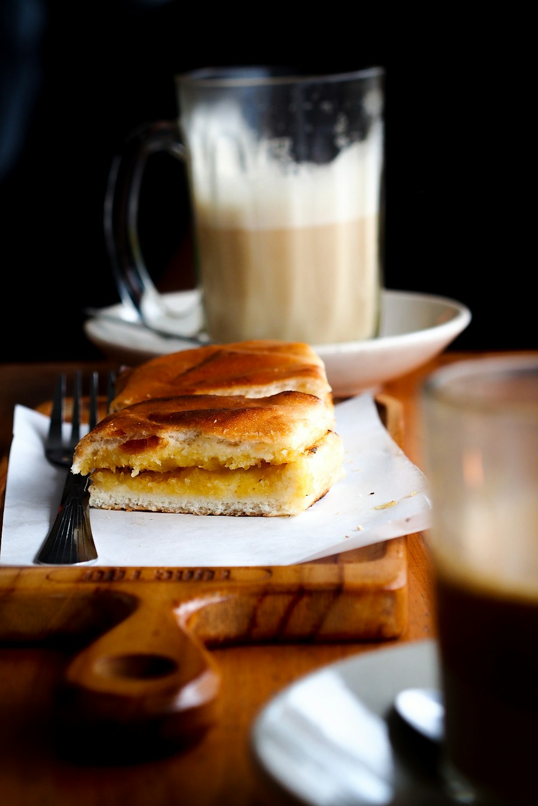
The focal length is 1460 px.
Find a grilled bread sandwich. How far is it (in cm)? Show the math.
Location: (217, 436)
Endpoints: (74, 458), (333, 419)
Span in the image = sqrt((333 - 74)**2 + (458 - 419)**2) = 262 px
Actual span ~ 8.0 cm
Distance = focal length * actual span / span in the image = 1460 * 8.0 / 262 = 44.6 cm
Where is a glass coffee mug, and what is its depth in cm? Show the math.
Location: (267, 205)
Endpoints: (243, 339), (289, 75)
Span in the image = sqrt((289 - 243)**2 + (339 - 75)**2) = 268 px
Actual span ~ 10.7 cm
Distance = focal length * actual span / span in the image = 1460 * 10.7 / 268 = 58.3 cm
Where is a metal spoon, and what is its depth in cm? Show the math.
Location: (144, 327)
Endpoints: (83, 311), (209, 343)
Span in the image = sqrt((209 - 83)**2 + (343 - 311)**2) = 130 px
Actual span ~ 5.5 cm
Distance = focal length * actual span / span in the image = 1460 * 5.5 / 130 = 61.8 cm
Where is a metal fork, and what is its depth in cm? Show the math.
Location: (75, 487)
Endpoints: (65, 564), (77, 372)
Span in the image = sqrt((77 - 65)**2 + (564 - 372)**2) = 192 px
Actual span ~ 5.6 cm
Distance = focal length * actual span / span in the image = 1460 * 5.6 / 192 = 42.6 cm
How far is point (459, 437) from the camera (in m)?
0.296
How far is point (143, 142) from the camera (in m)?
0.622
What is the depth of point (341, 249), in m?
0.580
